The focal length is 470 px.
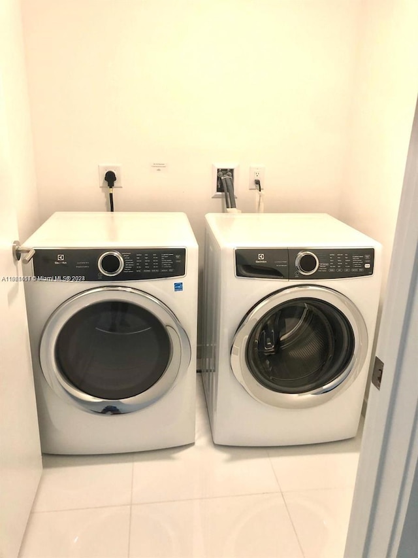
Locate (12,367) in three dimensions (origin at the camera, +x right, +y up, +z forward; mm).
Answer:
(-530, -239, 1252)

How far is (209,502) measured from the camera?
5.04 feet

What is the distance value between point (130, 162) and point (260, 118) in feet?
1.91

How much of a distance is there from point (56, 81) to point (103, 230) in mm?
668

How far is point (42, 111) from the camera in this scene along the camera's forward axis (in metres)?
1.85

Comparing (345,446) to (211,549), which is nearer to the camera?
(211,549)

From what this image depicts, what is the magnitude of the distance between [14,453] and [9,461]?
0.04 metres

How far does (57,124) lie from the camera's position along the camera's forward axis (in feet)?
6.14

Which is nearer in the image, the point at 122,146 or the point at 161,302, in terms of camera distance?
the point at 161,302

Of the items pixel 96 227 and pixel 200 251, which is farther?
pixel 200 251

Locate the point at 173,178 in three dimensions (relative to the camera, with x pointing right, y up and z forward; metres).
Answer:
(-0.15, 0.43, 2.01)

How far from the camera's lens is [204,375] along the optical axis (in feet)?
6.82

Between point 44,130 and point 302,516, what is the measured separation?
1.71m

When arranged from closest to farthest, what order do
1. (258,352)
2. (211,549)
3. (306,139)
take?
1. (211,549)
2. (258,352)
3. (306,139)

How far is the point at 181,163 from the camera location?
1990 mm

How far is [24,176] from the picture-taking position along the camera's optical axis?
1.76m

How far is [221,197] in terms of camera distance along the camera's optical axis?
2062mm

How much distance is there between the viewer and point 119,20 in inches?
70.4

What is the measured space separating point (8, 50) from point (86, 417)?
1287 mm

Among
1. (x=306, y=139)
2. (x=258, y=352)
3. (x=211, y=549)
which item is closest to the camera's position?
(x=211, y=549)

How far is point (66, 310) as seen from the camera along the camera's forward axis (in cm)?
147

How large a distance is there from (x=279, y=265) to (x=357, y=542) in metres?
0.86

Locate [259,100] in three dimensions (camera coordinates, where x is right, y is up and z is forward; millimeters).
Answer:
(212, 747, 1949)
